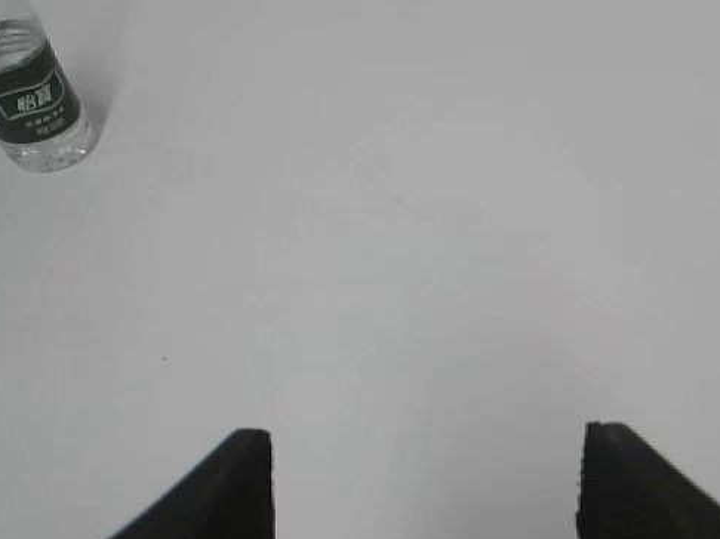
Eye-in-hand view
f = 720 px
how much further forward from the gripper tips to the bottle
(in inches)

13.9

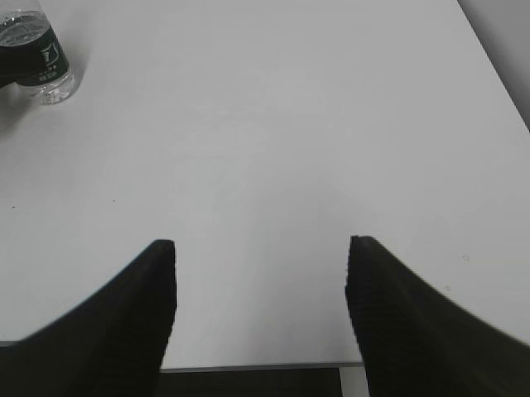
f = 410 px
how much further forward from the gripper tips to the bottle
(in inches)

13.7

